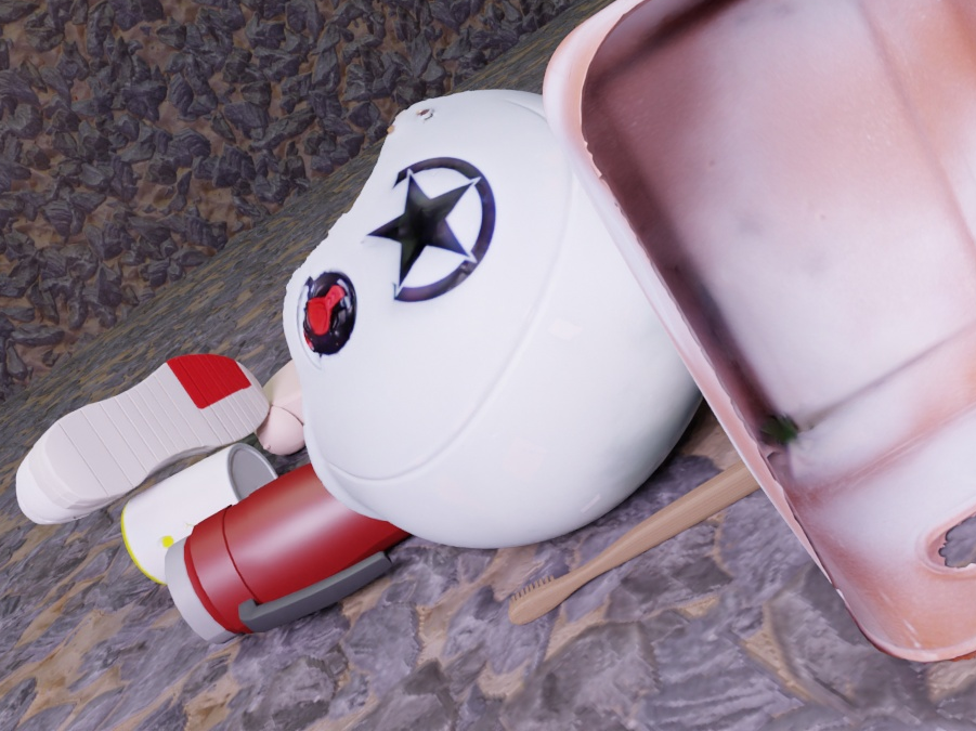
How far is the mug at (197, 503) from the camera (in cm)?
81.6
